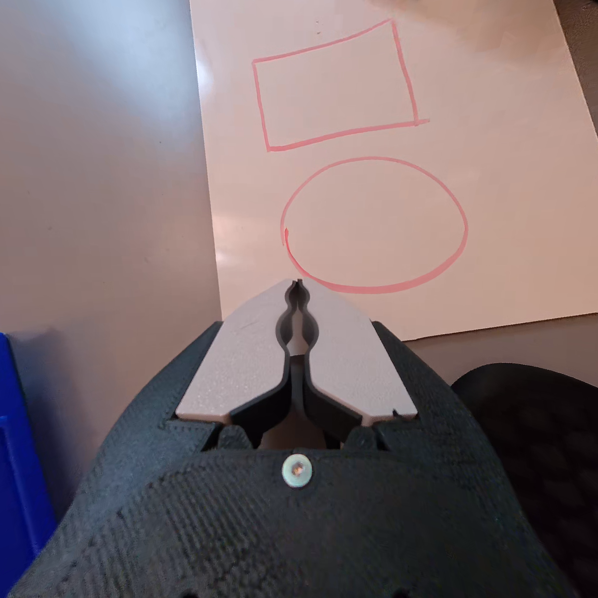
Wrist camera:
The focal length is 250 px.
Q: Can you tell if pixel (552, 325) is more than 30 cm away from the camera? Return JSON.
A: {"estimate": false}
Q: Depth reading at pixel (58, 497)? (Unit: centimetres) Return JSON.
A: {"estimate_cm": 14.3}
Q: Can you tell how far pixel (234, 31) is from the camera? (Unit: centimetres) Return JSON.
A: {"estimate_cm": 17.1}
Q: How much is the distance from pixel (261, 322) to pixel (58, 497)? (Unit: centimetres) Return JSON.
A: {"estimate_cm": 16.9}
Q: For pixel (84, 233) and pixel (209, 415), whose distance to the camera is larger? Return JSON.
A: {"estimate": "pixel (84, 233)"}
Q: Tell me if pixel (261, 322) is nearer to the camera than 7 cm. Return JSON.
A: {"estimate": false}
